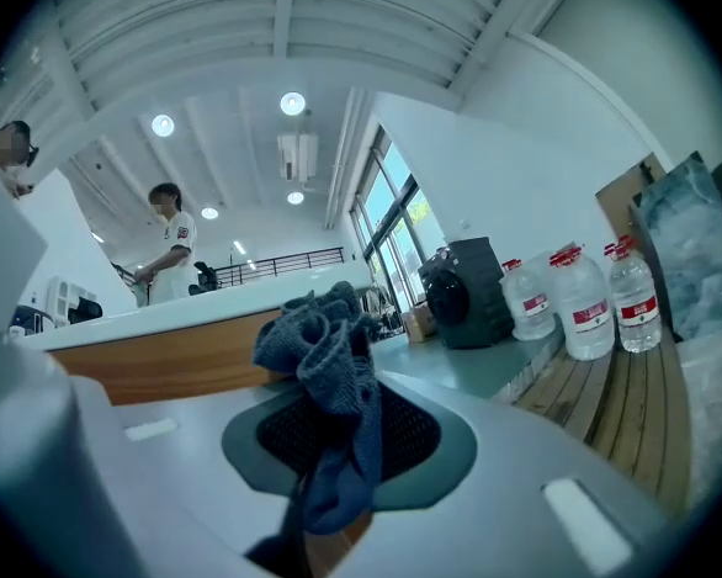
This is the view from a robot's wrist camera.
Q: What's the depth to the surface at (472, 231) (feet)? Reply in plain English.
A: Roughly 6.5 feet from the viewpoint.
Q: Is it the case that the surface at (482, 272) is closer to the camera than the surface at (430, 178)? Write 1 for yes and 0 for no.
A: 1
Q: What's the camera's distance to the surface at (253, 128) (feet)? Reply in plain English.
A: That's 11.5 feet.
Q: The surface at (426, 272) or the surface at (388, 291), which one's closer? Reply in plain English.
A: The surface at (426, 272), it seems.
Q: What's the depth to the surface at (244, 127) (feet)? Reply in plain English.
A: About 11.3 feet.
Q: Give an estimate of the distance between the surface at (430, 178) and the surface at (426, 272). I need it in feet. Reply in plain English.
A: About 5.4 feet apart.
